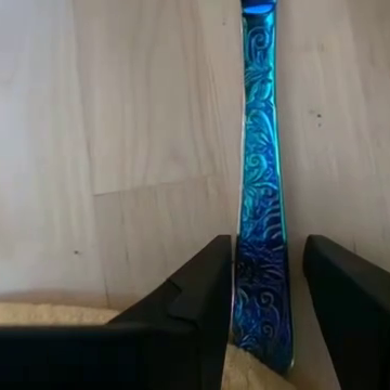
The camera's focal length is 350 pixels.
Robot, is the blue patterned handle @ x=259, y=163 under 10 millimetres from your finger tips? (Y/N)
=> N
